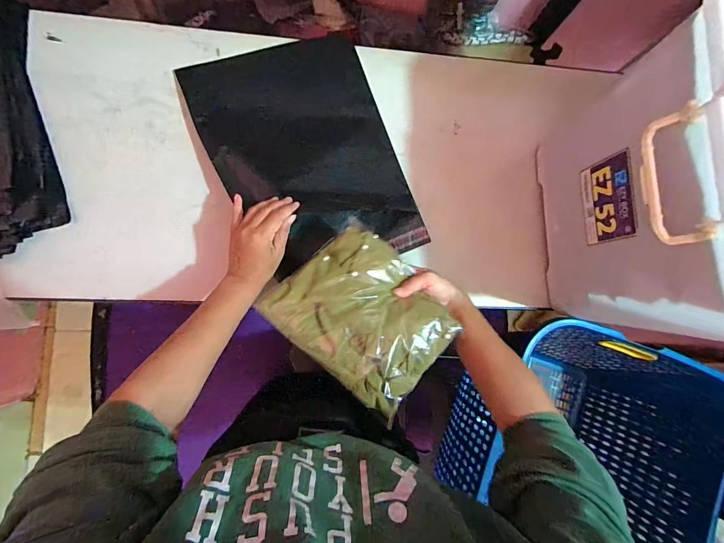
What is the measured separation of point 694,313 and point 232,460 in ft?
1.56

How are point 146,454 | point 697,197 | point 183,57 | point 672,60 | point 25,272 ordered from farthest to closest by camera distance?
point 183,57
point 25,272
point 672,60
point 697,197
point 146,454

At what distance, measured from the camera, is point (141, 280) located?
0.55 metres

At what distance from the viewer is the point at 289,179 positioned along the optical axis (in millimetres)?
547

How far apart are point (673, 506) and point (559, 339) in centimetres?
35.0

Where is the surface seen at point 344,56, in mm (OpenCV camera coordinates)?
(-30, -369, 611)

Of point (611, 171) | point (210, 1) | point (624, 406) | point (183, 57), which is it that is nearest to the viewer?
point (611, 171)

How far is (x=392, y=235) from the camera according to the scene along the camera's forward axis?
0.59 metres

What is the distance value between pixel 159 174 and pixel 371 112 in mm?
358

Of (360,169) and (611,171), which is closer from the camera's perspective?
(611,171)

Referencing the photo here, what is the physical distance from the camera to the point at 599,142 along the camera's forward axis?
0.49 meters

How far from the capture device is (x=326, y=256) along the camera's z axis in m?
0.49

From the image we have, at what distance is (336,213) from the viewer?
56.9 cm

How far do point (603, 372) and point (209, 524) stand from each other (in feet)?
2.90

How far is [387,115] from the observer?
0.61 meters

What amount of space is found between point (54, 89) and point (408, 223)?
0.57 m

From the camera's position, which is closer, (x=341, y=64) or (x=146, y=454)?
(x=146, y=454)

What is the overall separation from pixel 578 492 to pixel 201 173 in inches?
24.20

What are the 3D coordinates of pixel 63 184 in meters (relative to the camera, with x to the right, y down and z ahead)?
(-0.446, -0.129, 0.532)

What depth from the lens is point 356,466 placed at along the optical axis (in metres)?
0.34

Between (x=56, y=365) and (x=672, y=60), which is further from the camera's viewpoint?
(x=56, y=365)

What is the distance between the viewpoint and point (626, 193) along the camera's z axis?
1.442 ft

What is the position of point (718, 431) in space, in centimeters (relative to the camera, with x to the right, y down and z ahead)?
(60.6, 27.1, 60.5)
